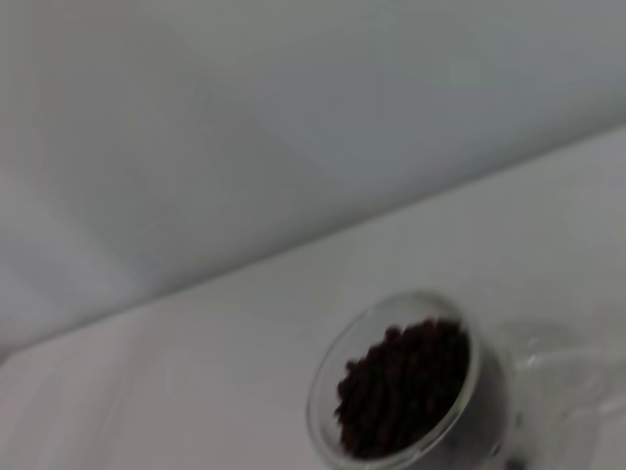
(1) Depth of point 410,20 from the viewer? I need it in cm. Reply in plain English.
Solution: About 38.3 centimeters from the camera.
(2) Depth of point 394,186 from the viewer? I need it in cm. Reply in plain English.
Solution: About 49.0 centimeters from the camera.
(3) Depth of point 83,165 from the viewer? I need it in cm. Reply in plain English.
Solution: About 55.0 centimeters from the camera.
